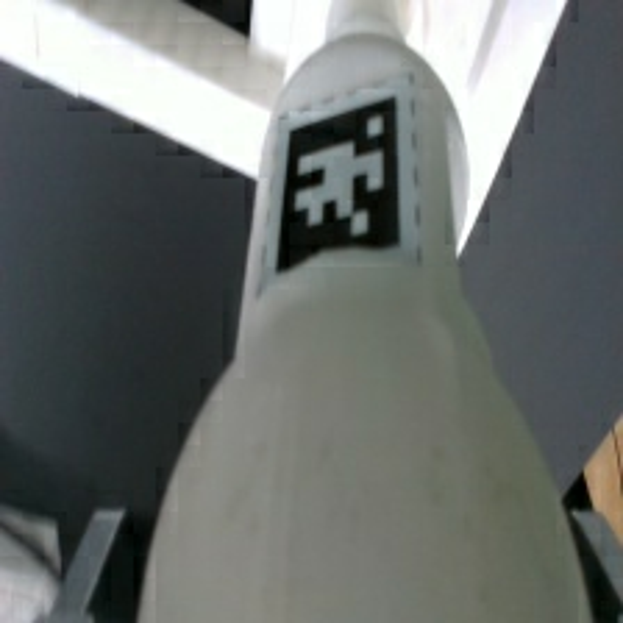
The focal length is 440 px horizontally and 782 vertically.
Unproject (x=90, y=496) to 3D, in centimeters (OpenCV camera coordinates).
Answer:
(-17.9, 8.5, 34.9)

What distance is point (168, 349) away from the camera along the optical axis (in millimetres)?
280

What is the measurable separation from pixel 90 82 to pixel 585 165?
22.7 centimetres

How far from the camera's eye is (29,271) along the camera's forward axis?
0.842ft

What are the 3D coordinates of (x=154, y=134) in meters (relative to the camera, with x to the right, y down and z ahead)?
(-0.080, -0.048, 0.219)

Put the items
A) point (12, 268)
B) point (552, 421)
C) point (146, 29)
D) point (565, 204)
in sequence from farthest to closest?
point (552, 421), point (12, 268), point (565, 204), point (146, 29)

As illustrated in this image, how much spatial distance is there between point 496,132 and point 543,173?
0.198 feet

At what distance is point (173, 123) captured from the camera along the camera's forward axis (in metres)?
0.180

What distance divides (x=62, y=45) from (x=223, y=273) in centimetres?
10.6

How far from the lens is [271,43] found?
191 mm

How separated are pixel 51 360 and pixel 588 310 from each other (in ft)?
1.089

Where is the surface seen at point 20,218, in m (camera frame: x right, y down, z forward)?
(-0.162, -0.027, 0.241)

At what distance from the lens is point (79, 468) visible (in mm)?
335

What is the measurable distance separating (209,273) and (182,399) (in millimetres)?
71

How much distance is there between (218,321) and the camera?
0.269 metres

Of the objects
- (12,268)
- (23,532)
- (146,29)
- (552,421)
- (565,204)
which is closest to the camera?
(146,29)

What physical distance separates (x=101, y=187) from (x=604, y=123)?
25.2cm

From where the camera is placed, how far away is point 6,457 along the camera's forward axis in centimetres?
33.2

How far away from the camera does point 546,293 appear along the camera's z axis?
25.2 centimetres

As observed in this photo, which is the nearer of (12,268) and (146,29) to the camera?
(146,29)

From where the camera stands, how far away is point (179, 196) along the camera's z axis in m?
0.233

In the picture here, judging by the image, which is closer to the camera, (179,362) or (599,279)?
(599,279)

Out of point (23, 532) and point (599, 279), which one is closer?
point (599, 279)
